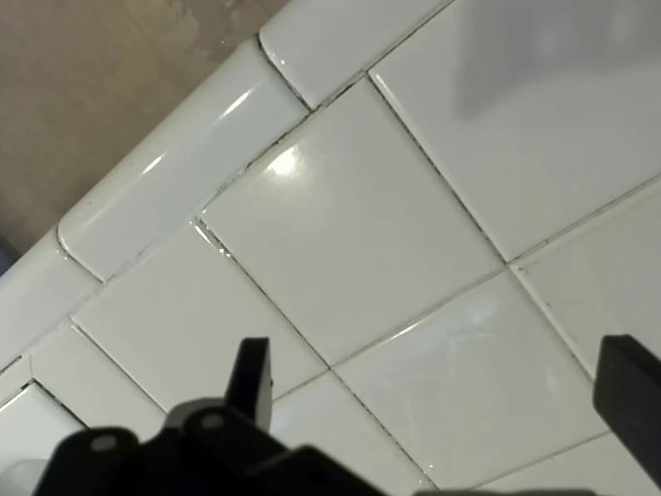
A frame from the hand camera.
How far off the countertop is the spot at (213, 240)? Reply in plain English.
Its height is 0.0cm.
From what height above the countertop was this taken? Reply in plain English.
It's 26.7cm up.
